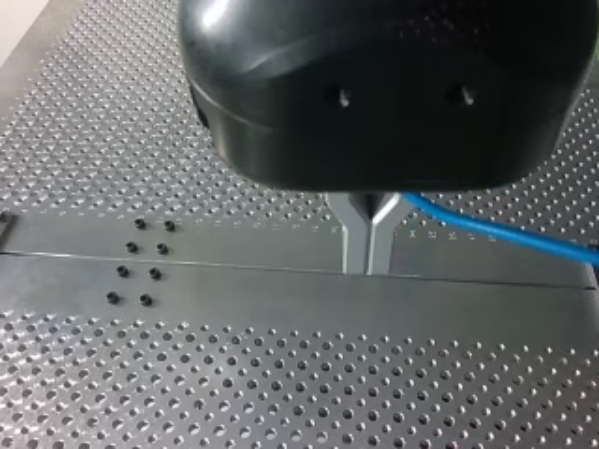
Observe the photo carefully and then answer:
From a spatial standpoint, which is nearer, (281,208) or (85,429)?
(85,429)

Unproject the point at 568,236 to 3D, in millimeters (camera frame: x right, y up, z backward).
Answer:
(271, -12, -565)

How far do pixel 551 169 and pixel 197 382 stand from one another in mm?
443

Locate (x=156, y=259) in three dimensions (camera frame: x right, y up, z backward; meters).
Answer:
(-0.138, -0.034, -0.556)

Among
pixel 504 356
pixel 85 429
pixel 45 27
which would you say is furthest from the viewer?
pixel 45 27

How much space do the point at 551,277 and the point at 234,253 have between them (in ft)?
1.000

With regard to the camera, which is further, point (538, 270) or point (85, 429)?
point (538, 270)

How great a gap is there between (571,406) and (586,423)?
0.016m

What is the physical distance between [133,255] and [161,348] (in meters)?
0.111

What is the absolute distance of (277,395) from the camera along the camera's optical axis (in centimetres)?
46.1

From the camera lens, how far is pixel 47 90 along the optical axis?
73.8 cm

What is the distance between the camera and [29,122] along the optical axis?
69.6 centimetres

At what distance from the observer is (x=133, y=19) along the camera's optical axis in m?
0.848

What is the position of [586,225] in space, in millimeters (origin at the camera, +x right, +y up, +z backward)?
(295, -1, -575)

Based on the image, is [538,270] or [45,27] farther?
[45,27]

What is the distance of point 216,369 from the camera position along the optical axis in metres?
0.477

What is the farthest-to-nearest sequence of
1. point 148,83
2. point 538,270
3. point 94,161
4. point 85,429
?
point 148,83 → point 94,161 → point 538,270 → point 85,429

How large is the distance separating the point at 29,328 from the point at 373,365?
0.302m

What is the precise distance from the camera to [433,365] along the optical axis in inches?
18.71

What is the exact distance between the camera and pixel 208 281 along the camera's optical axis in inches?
21.14

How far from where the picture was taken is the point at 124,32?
0.825 meters

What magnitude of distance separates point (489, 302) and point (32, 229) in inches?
17.80

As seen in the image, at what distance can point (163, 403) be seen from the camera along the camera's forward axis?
45.9cm
